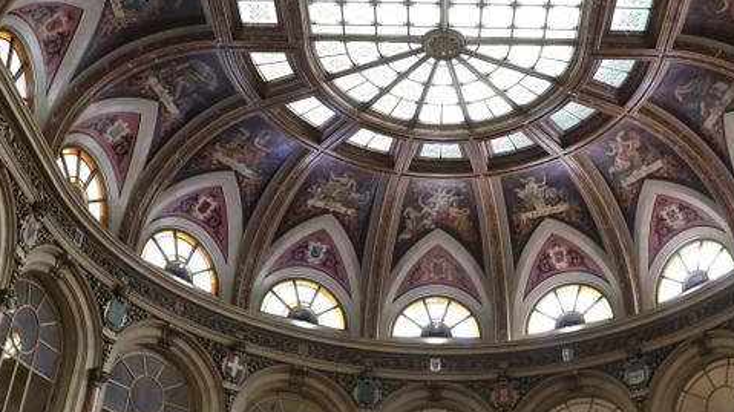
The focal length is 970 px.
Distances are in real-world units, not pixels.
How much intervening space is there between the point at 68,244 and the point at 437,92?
9920 mm

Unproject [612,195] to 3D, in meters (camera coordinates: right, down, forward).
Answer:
(6.68, -0.29, 25.93)

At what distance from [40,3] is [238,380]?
32.1 feet

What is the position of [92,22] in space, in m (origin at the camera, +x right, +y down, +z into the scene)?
(-5.76, -3.89, 20.80)

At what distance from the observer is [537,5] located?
875 inches

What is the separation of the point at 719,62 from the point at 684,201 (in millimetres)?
4640

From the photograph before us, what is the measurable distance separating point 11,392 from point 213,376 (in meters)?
5.28

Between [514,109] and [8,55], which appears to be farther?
[514,109]

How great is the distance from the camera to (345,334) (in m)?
25.8

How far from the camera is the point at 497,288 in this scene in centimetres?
2697

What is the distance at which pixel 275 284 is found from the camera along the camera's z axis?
26734mm

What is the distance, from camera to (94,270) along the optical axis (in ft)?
70.2

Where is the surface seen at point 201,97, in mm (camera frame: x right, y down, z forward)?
(-4039, -2681, 24065)

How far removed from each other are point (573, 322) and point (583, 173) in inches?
160

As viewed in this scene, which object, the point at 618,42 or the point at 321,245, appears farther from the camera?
the point at 321,245

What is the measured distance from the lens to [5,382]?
62.9ft

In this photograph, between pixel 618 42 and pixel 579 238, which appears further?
pixel 579 238

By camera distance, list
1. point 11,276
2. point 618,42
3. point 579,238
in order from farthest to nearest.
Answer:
point 579,238
point 618,42
point 11,276

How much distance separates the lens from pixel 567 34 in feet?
74.8

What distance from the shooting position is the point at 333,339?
2531 cm

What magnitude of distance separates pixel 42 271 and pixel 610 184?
14.5 m

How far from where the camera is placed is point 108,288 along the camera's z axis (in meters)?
21.7

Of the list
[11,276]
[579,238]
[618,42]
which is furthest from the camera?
[579,238]
